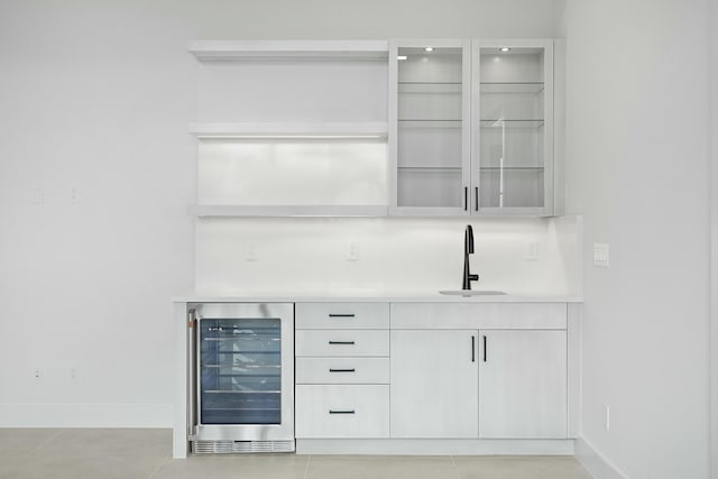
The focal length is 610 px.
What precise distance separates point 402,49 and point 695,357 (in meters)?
2.34

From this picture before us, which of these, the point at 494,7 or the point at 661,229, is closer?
the point at 661,229

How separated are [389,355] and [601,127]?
1.63 m

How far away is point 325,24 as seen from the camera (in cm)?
394

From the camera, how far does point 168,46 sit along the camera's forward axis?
3939 mm

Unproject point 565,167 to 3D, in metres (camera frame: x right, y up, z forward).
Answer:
(1.22, 0.42, 3.59)

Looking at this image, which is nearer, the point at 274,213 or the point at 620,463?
the point at 620,463

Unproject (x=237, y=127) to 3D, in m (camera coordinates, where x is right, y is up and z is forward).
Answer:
(-0.74, 0.68, 3.69)

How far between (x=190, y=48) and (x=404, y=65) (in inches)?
50.9

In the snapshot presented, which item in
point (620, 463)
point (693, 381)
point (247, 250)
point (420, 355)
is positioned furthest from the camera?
point (247, 250)

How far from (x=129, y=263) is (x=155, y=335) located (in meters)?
0.50

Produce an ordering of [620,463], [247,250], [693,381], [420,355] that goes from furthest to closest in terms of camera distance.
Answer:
[247,250], [420,355], [620,463], [693,381]

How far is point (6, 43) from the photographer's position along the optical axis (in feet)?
12.9

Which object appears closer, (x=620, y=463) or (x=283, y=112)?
(x=620, y=463)

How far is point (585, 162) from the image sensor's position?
328cm

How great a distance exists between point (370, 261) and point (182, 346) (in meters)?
1.30

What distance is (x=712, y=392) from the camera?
2.10 m

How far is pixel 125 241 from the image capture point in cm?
393

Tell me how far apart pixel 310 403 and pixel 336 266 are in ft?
3.13

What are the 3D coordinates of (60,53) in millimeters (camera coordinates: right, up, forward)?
(-1934, 1205, 3930)

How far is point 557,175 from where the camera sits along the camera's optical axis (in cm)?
361

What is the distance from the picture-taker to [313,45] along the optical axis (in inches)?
145

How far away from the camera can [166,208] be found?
12.9ft
